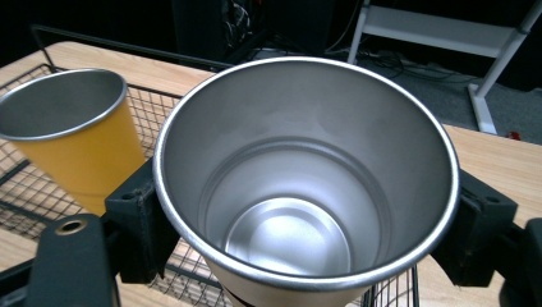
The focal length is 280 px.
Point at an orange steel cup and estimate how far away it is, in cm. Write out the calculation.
Location: (85, 143)
Edges: (41, 168), (119, 75)
Span in the image = sqrt((119 - 41)^2 + (168 - 75)^2) = 121 px
True span ≈ 8.5 cm
Depth = focal length * true span / span in the image = 280 * 8.5 / 121 = 19.7 cm
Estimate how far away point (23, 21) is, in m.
0.865
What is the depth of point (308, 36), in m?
1.556
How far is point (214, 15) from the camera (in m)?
1.321
